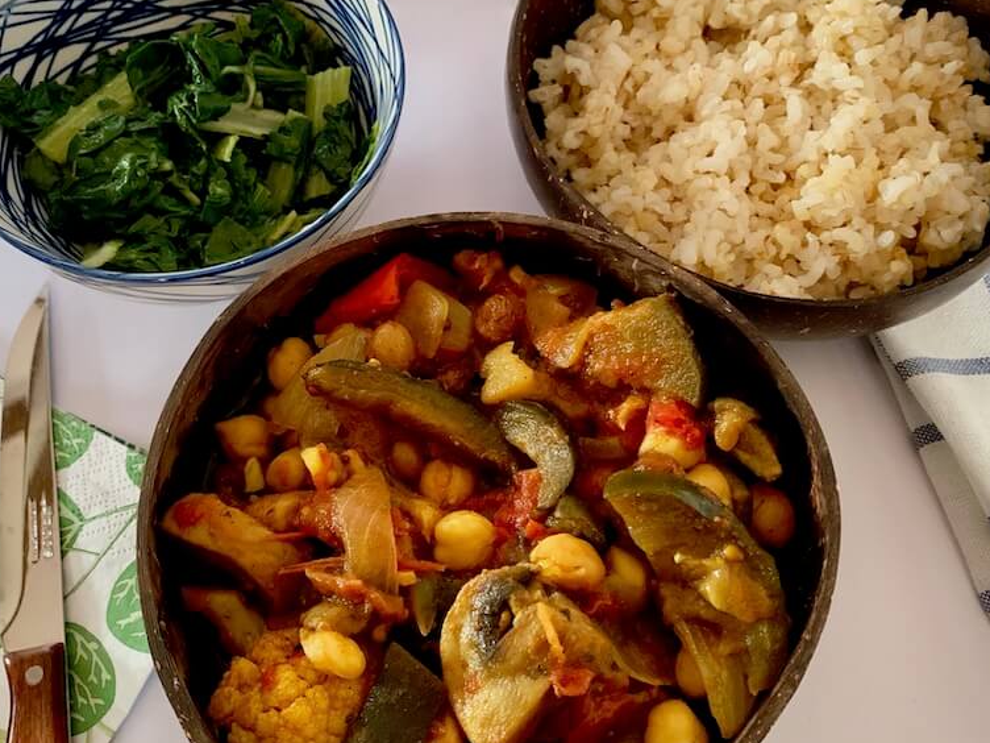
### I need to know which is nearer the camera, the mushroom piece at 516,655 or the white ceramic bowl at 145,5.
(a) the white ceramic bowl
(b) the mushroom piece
b

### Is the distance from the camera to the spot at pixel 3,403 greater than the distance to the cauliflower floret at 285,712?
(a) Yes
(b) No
a

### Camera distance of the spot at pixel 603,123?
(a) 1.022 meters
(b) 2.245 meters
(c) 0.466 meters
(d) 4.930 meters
c

